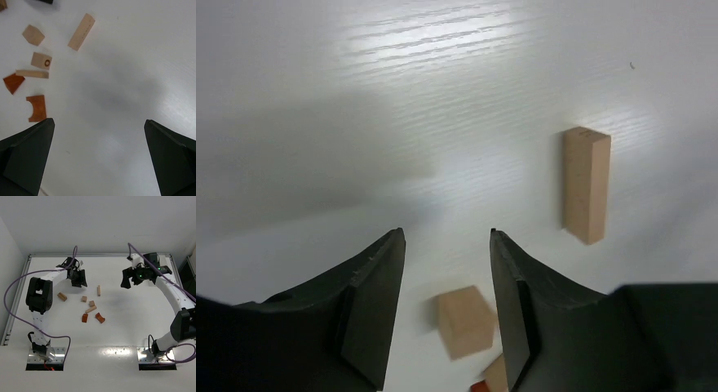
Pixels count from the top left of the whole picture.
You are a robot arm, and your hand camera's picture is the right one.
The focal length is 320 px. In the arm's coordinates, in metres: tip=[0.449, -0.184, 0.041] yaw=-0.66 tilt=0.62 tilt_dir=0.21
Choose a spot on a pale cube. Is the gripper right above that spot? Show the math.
Pale cube: at (465, 321)
Where the gripper would land: (422, 208)
Offset right in the picture ≈ 0.017 m
Offset up in the picture ≈ -0.071 m
Picture right, in the arm's axes = (cos(yaw), sin(yaw)) = (cos(-0.66), sin(-0.66)) = (0.790, -0.613)
Picture up, in the arm's axes = (-sin(yaw), cos(yaw)) = (0.613, 0.790)
Move = offset right · picture right + offset up · picture up = 0.017 · (0.790, -0.613) + (-0.071) · (0.613, 0.790) = (-0.030, -0.067) m
Target = tip + move = (0.449, -0.184) + (-0.030, -0.067) = (0.419, -0.251) m
Length of the move = √((-0.030)² + (-0.067)²) = 0.073 m
Lined up (within 0.02 m)? 0.073 ≥ 0.02, so no
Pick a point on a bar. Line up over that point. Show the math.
Bar: at (585, 184)
Where the gripper would land: (422, 208)
Offset right in the picture ≈ 0.098 m
Offset up in the picture ≈ 0.005 m
Picture right, in the arm's axes = (cos(yaw), sin(yaw)) = (cos(-0.66), sin(-0.66)) = (0.790, -0.613)
Picture up, in the arm's axes = (-sin(yaw), cos(yaw)) = (0.613, 0.790)
Move = offset right · picture right + offset up · picture up = 0.098 · (0.790, -0.613) + 0.005 · (0.613, 0.790) = (0.080, -0.056) m
Target = tip + move = (0.449, -0.184) + (0.080, -0.056) = (0.529, -0.240) m
Length of the move = √(0.080² + (-0.056)²) = 0.098 m
Lined up before the move (within 0.02 m)? 0.098 ≥ 0.02, so no
